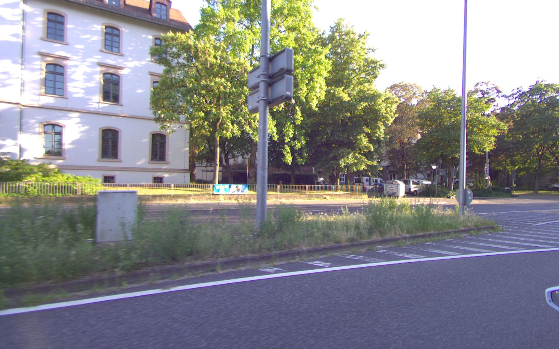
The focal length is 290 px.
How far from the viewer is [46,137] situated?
24.9 m

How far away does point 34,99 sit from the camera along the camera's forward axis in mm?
19730

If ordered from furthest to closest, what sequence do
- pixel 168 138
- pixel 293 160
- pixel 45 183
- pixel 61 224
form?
pixel 293 160, pixel 168 138, pixel 45 183, pixel 61 224

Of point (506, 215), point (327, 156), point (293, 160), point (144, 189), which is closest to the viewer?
point (506, 215)

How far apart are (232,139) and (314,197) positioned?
879 centimetres

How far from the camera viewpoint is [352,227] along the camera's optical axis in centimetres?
679

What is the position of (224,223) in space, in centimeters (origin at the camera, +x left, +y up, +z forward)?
(127, -99, 629)

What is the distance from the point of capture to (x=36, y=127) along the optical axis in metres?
19.8

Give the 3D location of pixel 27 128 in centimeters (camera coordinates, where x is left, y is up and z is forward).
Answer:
(1729, 312, 1953)

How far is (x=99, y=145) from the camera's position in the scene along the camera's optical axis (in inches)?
855

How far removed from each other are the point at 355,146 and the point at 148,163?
1749 centimetres

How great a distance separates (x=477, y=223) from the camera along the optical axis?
8608 millimetres

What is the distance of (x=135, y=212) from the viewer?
4.27 metres

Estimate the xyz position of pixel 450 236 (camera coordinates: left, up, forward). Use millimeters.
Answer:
(-4242, -1445, 7210)

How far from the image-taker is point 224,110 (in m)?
16.6

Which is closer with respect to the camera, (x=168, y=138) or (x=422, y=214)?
(x=422, y=214)

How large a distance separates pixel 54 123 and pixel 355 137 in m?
23.4

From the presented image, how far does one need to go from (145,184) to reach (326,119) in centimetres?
1542

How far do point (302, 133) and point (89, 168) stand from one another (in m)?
17.5

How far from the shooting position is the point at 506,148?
38.9 m

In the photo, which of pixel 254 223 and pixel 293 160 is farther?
pixel 293 160

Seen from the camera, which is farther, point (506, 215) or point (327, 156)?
point (327, 156)

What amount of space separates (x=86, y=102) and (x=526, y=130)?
184 ft
